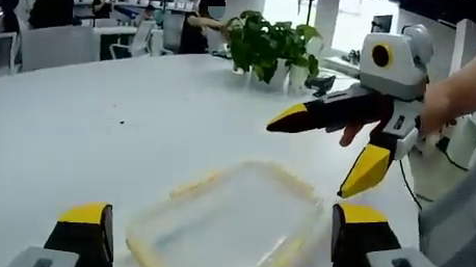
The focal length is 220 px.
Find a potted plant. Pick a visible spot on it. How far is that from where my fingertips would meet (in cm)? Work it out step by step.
Where the fingertips would meet: pixel (227, 188), depth ≈ 12.4 cm
Potted plant: pixel (270, 45), depth ≈ 72.3 cm
Ahead = object depth − fingertip depth = 72.3 − 12.4 = 59.9 cm
Right of the fingertips ≈ 13.4 cm
Down from the fingertips ≈ -24.8 cm
Straight-line distance = √(ahead² + right² + down²) = √(59.9² + 13.4² + (-24.8)²) = 66.2 cm
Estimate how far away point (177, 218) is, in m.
0.235
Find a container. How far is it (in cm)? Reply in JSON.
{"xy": [225, 242], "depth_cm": 21.4}
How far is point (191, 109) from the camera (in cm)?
54.8
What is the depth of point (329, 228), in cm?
24.6
